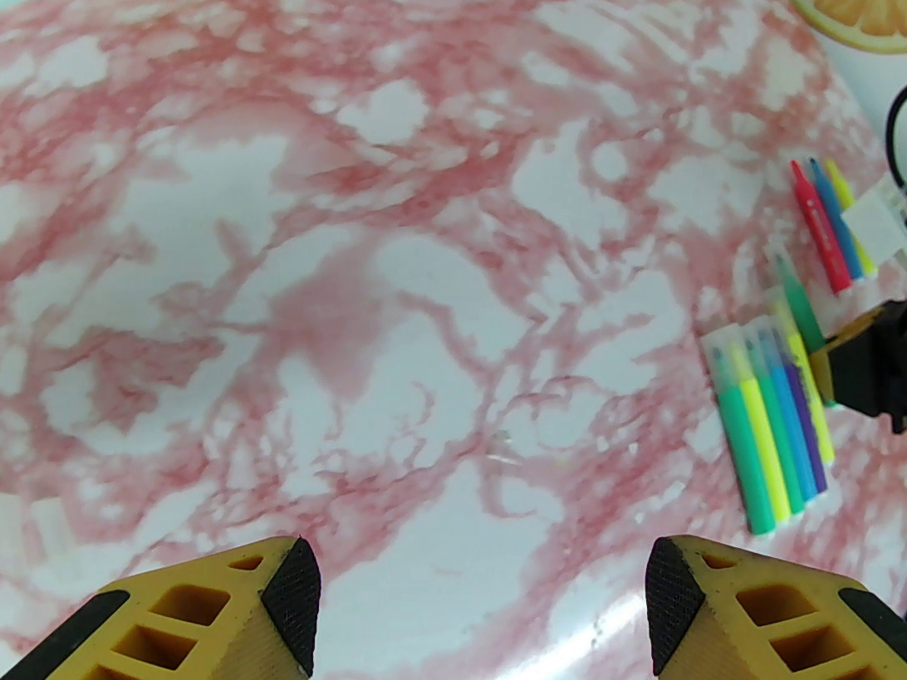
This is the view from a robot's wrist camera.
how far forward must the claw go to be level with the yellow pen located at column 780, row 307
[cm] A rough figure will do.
Depth-wise, along the approach, the yellow pen located at column 780, row 307 lies in front of the fingers by 23cm.

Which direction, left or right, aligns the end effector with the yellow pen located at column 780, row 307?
Measured against the claw, the yellow pen located at column 780, row 307 lies right.

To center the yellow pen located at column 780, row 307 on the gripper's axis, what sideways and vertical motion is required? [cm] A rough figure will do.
The in-plane displacement from the gripper axis to the yellow pen located at column 780, row 307 amounts to 22cm to the right and 8cm down.

